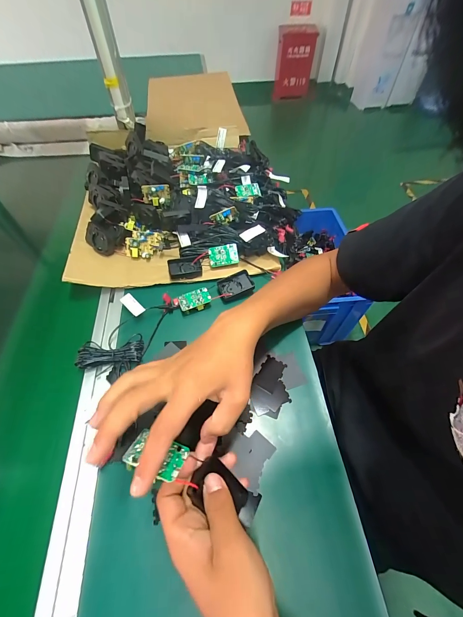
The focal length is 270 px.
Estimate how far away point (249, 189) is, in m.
0.566
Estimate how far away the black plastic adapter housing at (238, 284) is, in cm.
47.5
